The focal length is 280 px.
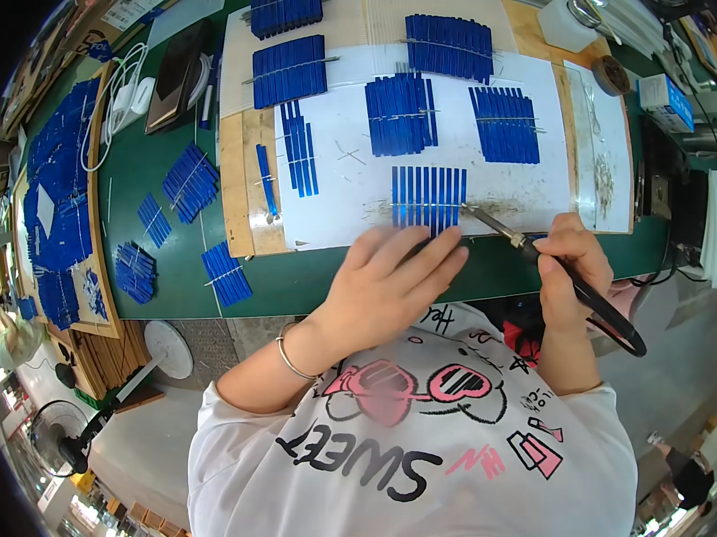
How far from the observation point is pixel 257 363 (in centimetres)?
26.5

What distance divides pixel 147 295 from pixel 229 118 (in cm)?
26.6

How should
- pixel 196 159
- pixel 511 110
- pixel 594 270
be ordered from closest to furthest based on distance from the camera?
pixel 594 270 < pixel 511 110 < pixel 196 159

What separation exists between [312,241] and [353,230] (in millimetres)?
41

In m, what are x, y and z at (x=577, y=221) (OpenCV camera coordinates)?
(0.178, -0.040, 0.172)

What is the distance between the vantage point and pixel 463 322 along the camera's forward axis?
1.241 feet

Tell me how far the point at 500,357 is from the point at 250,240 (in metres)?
0.318

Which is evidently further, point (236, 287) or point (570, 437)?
point (236, 287)

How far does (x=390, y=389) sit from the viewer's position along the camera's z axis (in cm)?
22.5

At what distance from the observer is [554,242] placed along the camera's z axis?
0.163 meters

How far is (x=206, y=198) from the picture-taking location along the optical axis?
277mm

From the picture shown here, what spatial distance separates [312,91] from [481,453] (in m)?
0.341

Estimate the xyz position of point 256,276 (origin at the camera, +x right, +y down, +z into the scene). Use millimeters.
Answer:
(-115, 9, 298)

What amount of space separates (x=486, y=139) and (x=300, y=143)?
173 millimetres

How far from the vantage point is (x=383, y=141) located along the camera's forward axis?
0.225 meters

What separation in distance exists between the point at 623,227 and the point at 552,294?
8.42 inches

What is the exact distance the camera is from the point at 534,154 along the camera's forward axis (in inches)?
8.47

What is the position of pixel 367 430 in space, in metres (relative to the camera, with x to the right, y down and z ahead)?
(0.004, 0.128, 0.191)

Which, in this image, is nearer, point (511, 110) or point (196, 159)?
point (511, 110)

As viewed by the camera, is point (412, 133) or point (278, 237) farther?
point (278, 237)

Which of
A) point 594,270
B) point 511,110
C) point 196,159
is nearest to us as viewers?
point 594,270

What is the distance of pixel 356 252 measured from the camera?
0.715 feet

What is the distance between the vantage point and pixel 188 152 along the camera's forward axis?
265 mm
